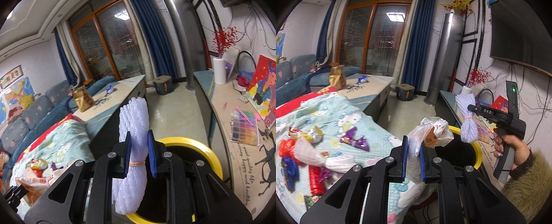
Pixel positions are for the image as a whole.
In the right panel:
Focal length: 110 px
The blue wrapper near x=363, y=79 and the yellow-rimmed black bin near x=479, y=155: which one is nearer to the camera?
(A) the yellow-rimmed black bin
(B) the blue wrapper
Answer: A
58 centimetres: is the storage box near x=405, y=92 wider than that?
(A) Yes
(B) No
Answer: B
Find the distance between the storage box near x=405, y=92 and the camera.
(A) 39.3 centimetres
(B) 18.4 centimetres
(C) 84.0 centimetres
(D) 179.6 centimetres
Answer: D
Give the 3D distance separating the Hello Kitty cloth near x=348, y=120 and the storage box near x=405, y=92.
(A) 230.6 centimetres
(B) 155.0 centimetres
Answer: B
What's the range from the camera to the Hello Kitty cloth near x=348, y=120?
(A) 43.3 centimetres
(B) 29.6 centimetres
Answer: B
